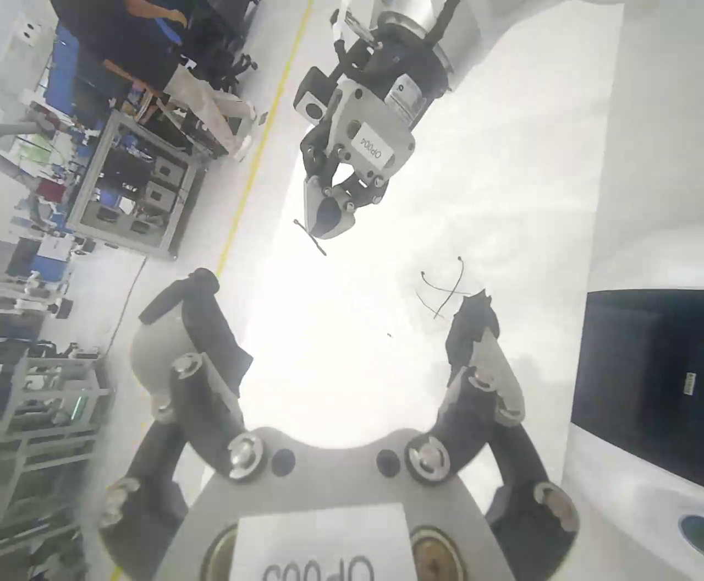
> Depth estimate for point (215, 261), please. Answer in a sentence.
I'd estimate 2.333 m.
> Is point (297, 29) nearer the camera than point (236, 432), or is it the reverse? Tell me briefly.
Closer: point (236, 432)
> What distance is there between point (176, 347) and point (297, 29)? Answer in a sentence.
They're about 3.509 m apart.
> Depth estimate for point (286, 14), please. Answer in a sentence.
I'd say 2.669 m.
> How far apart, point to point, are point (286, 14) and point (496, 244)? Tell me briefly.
Approximately 3.825 m.
